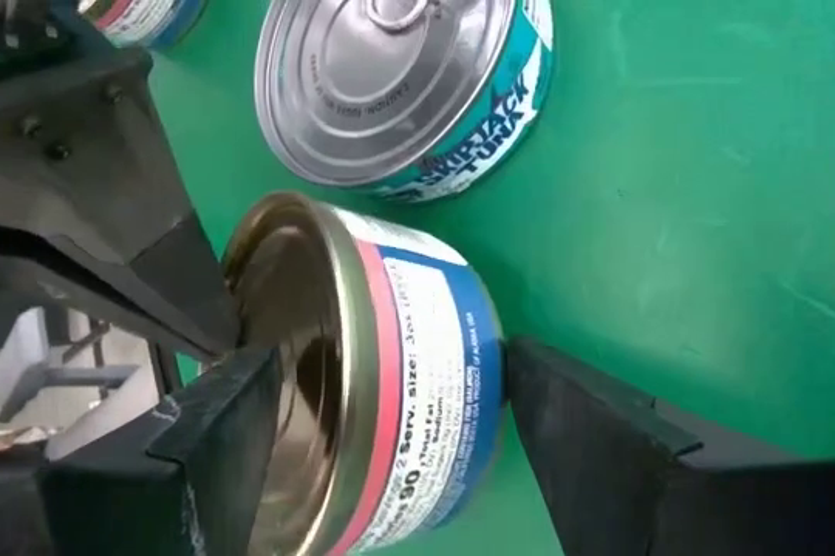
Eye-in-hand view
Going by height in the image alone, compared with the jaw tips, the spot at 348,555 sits lower.
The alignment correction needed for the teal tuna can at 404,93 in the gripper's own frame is 0.00 m to the right and 0.05 m up.
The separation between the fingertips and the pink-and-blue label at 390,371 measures 0.01 m.
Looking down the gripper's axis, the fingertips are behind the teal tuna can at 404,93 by 0.04 m.
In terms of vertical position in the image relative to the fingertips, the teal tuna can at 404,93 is further up.
